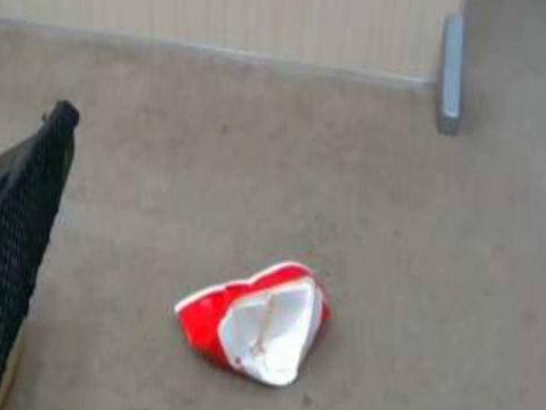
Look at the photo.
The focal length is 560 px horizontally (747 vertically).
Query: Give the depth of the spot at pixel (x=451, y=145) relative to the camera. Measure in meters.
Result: 0.939
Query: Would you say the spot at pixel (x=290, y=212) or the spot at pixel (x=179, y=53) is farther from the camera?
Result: spot at pixel (x=179, y=53)
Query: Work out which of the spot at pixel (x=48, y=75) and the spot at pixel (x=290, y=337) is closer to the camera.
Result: spot at pixel (x=290, y=337)
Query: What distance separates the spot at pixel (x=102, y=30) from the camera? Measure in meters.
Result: 1.110
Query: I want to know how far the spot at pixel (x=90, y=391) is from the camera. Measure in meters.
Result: 0.563
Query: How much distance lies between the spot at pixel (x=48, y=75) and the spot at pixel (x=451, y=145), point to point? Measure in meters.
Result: 0.710
